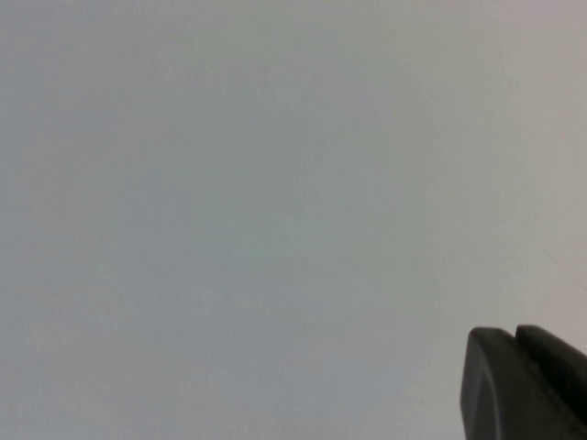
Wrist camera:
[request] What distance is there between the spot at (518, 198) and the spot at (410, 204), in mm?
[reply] roughly 114 mm
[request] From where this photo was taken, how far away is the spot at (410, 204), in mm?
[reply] roughly 545 mm
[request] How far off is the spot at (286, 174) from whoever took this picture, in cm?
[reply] roughly 51.8 cm
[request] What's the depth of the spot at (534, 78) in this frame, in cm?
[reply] roughly 54.3 cm
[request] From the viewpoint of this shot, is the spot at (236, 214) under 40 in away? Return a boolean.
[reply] true
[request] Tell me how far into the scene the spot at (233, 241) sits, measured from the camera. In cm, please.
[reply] roughly 52.0 cm
